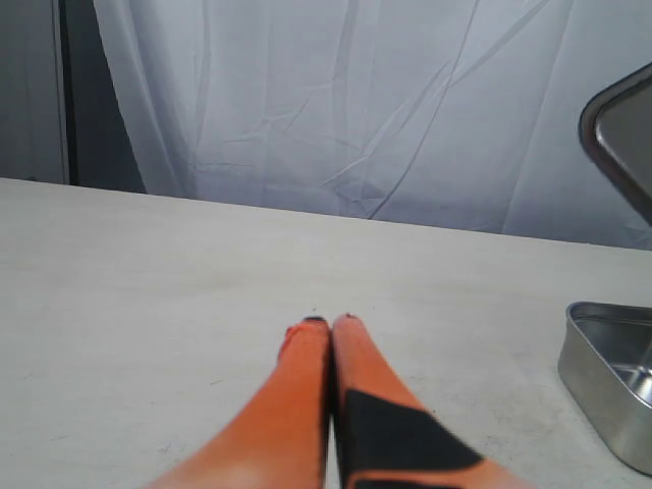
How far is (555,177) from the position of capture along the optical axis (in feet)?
2.585

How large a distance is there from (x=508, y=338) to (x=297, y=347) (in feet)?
1.514

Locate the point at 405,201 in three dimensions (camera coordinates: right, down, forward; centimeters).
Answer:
(12.9, -3.2, 80.0)

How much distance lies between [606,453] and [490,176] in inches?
18.49

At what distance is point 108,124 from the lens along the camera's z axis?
867mm

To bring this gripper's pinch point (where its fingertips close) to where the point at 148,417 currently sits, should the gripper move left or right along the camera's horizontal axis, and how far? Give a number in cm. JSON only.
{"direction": "left", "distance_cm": 12.5}

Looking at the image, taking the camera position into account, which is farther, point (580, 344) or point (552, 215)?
point (552, 215)

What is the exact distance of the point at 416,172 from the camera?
0.780 m

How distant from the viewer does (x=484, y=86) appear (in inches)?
28.64

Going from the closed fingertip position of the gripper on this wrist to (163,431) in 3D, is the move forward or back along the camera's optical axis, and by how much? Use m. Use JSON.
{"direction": "forward", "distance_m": 0.225}

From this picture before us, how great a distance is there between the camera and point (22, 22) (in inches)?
30.82

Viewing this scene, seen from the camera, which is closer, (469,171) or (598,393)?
(598,393)

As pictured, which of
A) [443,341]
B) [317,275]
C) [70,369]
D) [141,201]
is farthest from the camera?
[141,201]

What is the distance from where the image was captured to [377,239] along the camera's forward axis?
0.669 meters

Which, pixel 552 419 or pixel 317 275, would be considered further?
pixel 317 275

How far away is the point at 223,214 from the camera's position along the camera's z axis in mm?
669

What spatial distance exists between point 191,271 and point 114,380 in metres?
0.166

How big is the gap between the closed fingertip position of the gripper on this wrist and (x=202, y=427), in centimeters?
27.4

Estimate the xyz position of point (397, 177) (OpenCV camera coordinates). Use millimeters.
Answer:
(114, -68, 783)

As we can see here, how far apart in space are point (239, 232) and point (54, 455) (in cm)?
34.3

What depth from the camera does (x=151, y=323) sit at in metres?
0.446

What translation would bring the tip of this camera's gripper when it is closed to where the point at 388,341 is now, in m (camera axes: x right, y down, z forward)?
(0.058, 0.081, 0.352)

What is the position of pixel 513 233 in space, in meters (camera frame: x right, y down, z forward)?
(0.311, 0.021, 0.828)

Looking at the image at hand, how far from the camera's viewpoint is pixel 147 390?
1.232ft

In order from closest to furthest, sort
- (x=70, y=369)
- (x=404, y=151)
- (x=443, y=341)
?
(x=70, y=369), (x=443, y=341), (x=404, y=151)

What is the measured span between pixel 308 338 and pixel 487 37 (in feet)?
2.294

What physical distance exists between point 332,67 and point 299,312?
0.378 metres
